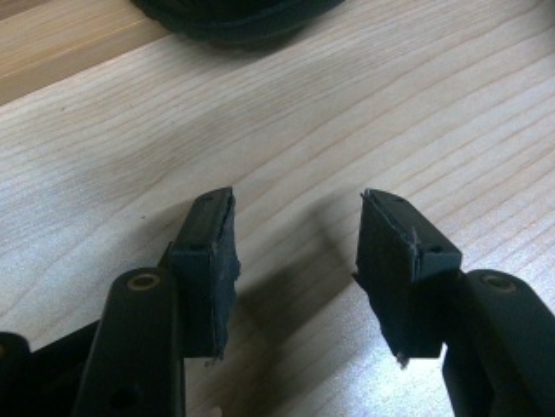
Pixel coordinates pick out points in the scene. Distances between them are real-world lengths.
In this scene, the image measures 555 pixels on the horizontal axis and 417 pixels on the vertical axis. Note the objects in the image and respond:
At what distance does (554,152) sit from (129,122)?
0.143 m

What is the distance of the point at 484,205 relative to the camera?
0.124m

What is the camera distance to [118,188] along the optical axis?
11.3 centimetres

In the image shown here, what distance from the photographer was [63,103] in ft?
0.391

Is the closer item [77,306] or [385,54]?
[77,306]

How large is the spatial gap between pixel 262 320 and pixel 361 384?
3.3 cm

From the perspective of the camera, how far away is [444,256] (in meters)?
0.070

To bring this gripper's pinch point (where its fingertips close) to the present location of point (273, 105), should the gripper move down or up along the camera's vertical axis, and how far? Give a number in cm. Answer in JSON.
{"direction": "up", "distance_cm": 4.2}

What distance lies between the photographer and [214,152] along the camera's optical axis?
12.0cm

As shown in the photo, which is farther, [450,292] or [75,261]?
[75,261]

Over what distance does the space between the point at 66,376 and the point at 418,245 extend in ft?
0.218

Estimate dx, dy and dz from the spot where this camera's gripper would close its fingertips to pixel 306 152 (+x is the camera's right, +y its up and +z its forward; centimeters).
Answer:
(0.4, 2.6, 0.9)

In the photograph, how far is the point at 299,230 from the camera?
0.379ft

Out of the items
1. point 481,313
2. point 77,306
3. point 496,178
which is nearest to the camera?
point 481,313

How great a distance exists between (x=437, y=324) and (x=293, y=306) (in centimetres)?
4.4

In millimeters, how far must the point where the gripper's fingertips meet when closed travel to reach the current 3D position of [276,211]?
9

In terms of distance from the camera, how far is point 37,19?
114 mm

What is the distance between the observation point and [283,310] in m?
0.109

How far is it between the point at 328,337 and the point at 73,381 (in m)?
0.068

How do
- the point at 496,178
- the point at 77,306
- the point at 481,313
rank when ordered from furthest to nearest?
the point at 496,178 > the point at 77,306 > the point at 481,313

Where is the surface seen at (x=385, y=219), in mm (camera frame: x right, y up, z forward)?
(23, -2, 81)

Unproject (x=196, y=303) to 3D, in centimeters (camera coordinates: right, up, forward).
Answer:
(-1.6, -1.8, 7.3)

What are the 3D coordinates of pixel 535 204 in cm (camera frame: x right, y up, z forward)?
(8.4, 0.1, 12.6)

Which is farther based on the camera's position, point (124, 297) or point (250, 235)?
point (250, 235)

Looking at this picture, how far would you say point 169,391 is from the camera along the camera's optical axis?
4.8 cm

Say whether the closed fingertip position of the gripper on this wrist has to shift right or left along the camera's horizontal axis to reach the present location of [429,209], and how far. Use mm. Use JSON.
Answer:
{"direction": "right", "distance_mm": 43}

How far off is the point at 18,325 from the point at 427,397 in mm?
115
